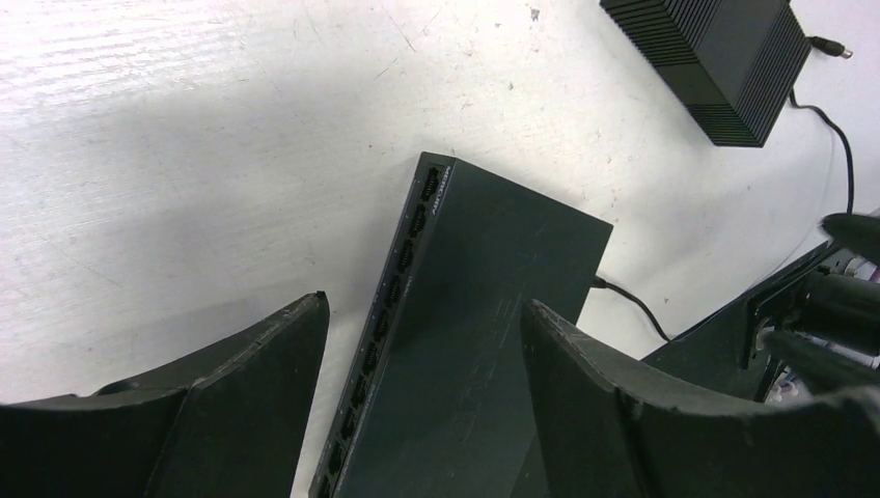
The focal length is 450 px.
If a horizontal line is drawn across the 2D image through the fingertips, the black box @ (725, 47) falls above it.
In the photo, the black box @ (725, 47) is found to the right of the gripper.
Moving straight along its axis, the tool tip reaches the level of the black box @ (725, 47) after 139 mm.
